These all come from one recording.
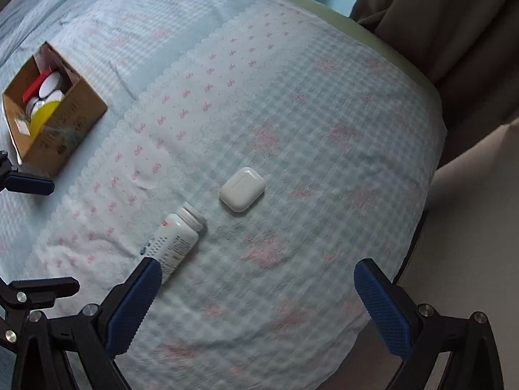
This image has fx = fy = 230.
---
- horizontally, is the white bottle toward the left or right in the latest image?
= left
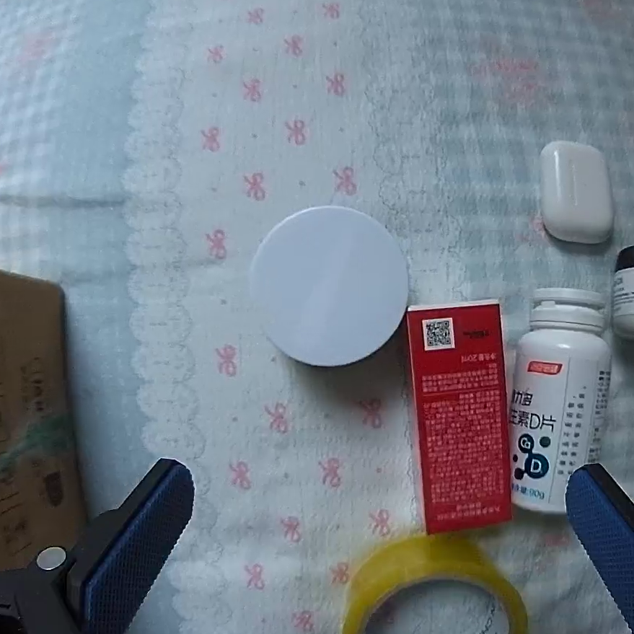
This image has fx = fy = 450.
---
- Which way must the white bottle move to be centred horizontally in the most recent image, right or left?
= left
